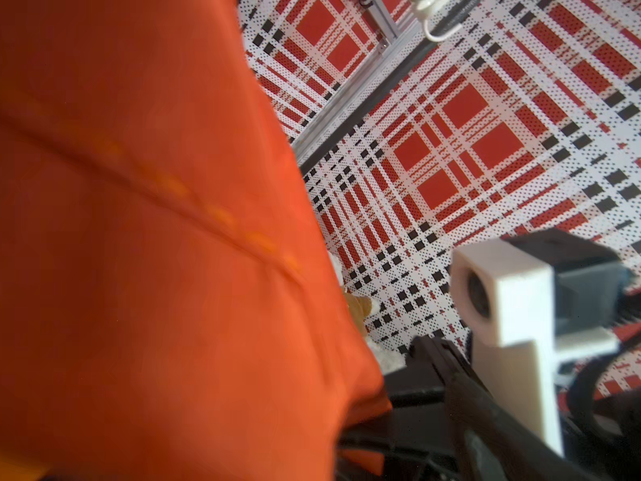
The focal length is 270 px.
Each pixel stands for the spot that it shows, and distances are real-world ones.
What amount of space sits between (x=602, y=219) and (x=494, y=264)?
1.921 feet

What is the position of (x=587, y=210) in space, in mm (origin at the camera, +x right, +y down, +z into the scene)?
(483, -52, 502)

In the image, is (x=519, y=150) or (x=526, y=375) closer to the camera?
(x=526, y=375)

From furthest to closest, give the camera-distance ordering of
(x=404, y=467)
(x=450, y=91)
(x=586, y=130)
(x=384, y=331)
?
(x=384, y=331), (x=450, y=91), (x=586, y=130), (x=404, y=467)

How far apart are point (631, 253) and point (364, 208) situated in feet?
1.673

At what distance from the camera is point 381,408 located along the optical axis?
0.125 meters

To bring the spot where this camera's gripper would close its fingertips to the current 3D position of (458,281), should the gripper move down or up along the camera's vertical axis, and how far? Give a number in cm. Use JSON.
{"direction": "up", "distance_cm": 3.3}

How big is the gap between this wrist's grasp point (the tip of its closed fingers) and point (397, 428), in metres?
0.051

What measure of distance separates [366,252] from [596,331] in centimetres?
65.8

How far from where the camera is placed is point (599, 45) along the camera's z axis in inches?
19.40

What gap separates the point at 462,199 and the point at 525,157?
5.23 inches

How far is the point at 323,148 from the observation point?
424 millimetres

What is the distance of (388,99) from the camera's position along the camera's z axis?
725mm

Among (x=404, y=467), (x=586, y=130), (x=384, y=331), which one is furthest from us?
(x=384, y=331)

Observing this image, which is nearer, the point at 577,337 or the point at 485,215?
the point at 577,337

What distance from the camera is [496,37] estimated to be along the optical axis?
1.914ft

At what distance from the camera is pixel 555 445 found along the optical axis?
10.8 cm

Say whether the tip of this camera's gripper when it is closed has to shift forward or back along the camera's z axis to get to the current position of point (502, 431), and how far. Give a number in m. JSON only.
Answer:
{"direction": "back", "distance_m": 0.028}

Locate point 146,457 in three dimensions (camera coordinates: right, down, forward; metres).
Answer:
(-0.029, 0.033, 0.044)

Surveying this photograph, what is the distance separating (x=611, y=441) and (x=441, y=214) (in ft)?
1.795

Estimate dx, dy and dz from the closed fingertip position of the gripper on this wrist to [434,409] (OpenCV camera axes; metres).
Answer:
(0.055, 0.024, 0.032)

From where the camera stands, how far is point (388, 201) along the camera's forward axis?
2.368ft

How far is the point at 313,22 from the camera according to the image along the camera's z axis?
0.588m

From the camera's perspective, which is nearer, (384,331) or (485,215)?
(485,215)

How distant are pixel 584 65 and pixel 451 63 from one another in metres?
0.238

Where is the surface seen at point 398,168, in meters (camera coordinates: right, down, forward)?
(0.203, -0.174, 0.706)

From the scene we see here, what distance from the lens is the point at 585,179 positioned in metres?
0.503
